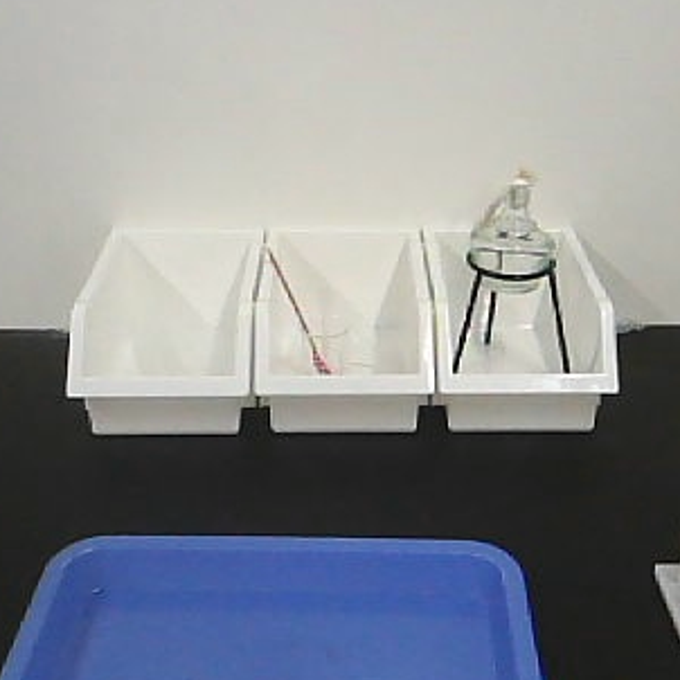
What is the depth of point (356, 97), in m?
1.073
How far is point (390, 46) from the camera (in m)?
1.049
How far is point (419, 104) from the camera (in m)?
1.072
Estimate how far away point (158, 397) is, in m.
0.944
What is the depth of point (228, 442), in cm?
97.4
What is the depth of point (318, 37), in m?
1.048
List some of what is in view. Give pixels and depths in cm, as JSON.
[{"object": "blue plastic tray", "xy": [138, 672], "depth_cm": 72.7}, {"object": "glass alcohol lamp", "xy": [505, 248], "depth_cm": 102.7}, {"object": "small beaker in bin", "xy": [318, 347], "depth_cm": 107.1}]
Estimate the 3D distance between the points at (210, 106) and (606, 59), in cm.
38.3
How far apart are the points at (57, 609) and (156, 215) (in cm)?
47.9
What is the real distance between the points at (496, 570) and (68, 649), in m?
0.296
